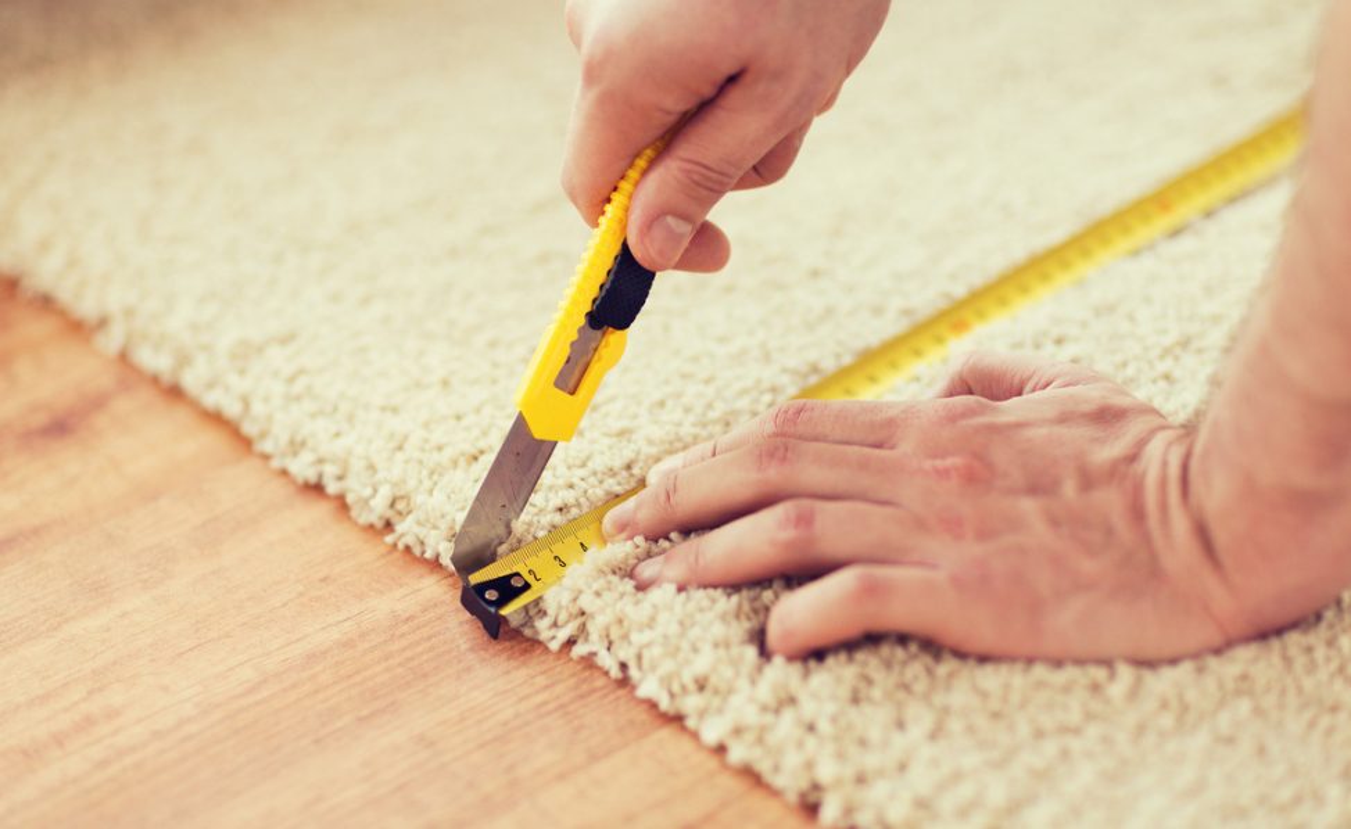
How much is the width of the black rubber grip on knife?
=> I'd say 1.3 centimeters.
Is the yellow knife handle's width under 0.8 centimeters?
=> no
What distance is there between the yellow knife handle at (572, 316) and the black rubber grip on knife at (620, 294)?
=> Looks like 1.6 centimeters.
